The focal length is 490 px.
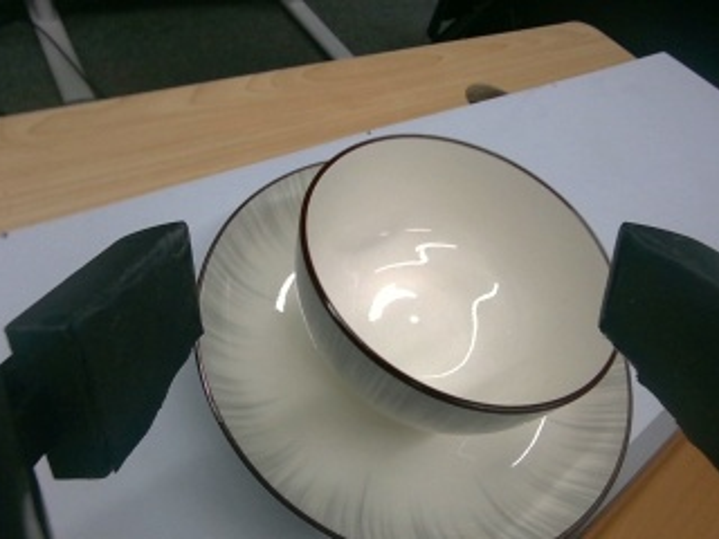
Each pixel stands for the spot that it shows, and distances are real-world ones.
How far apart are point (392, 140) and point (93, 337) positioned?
0.487 feet

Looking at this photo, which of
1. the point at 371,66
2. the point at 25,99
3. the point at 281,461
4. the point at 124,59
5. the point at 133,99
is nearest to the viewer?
the point at 281,461

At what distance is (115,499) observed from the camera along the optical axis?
0.164 m

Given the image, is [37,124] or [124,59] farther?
[124,59]

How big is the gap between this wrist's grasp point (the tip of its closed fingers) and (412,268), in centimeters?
12.2

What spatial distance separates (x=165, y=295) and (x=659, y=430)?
227 mm

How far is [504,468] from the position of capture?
189mm

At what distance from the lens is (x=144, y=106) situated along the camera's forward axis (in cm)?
30.6

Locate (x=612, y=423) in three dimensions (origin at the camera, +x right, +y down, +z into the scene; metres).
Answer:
(0.101, 0.061, 0.191)

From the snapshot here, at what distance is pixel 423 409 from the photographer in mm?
138

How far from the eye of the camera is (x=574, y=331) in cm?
18.0

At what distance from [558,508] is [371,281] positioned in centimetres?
11.8

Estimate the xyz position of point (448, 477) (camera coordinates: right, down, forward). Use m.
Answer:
(0.034, 0.079, 0.185)

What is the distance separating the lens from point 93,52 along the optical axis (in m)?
1.290

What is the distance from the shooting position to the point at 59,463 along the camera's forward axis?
0.223 feet

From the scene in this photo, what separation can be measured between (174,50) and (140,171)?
1.295 m

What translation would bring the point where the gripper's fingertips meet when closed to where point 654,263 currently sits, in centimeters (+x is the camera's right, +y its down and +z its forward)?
(4.4, 0.4, -2.5)

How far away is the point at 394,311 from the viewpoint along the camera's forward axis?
0.743 ft

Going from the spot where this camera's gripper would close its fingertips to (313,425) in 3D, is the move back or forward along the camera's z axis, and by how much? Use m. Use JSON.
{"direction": "forward", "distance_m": 0.079}

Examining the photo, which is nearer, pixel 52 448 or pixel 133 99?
pixel 52 448

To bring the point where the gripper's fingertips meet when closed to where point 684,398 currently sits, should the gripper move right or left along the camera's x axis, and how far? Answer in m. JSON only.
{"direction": "right", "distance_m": 0.046}

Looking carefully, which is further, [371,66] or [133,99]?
[371,66]

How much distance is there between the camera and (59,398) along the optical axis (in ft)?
0.210

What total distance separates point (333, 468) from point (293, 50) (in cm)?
153.6

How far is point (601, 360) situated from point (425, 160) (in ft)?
0.334

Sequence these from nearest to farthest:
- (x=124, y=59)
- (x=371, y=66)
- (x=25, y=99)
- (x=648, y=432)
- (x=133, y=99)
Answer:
1. (x=648, y=432)
2. (x=133, y=99)
3. (x=371, y=66)
4. (x=25, y=99)
5. (x=124, y=59)

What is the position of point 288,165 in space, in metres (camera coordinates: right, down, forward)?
(-0.040, -0.059, 0.278)
